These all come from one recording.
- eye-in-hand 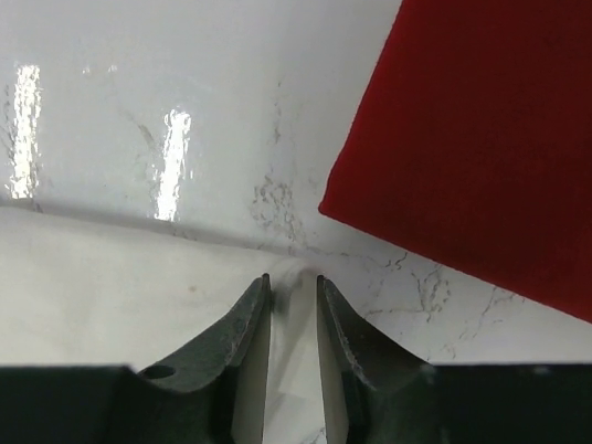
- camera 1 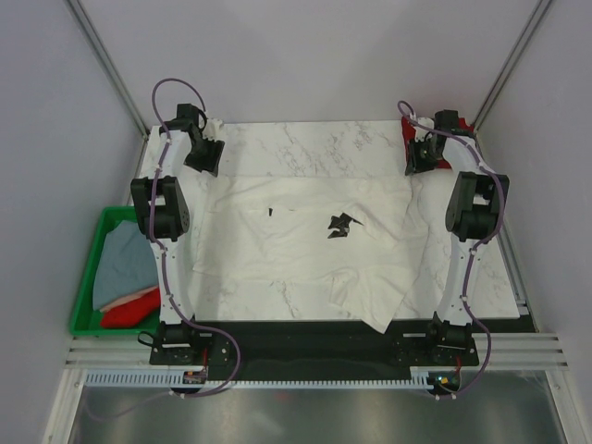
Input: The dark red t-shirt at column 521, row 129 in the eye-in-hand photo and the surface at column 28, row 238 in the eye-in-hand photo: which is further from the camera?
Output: surface at column 28, row 238 in the eye-in-hand photo
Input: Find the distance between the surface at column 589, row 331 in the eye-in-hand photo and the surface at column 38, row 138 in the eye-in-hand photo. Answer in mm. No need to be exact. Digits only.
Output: 221
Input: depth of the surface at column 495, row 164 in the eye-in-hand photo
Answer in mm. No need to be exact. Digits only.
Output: 118
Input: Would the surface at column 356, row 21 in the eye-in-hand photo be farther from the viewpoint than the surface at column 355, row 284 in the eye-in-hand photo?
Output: no
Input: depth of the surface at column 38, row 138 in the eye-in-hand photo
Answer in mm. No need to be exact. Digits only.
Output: 169
